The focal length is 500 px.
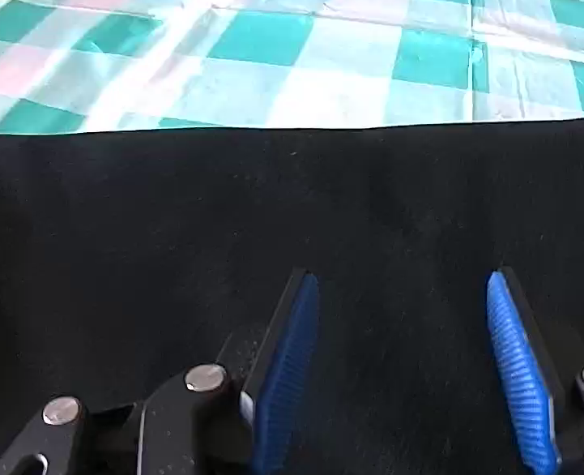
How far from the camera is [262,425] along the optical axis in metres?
0.076

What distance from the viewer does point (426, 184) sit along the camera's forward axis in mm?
198

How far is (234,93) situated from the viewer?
26.7 centimetres

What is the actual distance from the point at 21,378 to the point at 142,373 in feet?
0.166

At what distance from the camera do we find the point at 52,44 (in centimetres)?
31.8

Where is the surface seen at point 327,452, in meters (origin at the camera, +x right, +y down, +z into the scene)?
(0.008, 0.068, 0.147)

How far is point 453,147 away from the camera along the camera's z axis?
7.92 inches

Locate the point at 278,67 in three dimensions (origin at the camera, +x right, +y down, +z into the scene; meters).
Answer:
(-0.010, -0.097, 0.279)

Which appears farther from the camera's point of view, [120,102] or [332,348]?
[120,102]

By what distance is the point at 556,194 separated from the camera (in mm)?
192

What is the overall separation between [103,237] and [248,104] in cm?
10.9

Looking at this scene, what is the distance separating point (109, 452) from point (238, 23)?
11.64 inches

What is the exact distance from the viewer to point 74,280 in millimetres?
189

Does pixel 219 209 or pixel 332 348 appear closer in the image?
pixel 332 348

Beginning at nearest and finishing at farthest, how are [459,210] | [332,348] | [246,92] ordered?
1. [332,348]
2. [459,210]
3. [246,92]

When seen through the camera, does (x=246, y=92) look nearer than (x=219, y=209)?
No

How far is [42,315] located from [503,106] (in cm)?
25.1

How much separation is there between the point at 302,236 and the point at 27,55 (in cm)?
26.3

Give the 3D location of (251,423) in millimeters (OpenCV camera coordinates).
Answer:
(-7, 29, 76)

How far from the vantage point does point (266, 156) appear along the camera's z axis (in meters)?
0.205

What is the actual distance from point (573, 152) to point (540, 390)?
16.5cm

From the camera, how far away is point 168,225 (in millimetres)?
201

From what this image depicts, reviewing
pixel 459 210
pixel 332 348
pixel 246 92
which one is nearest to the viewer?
pixel 332 348
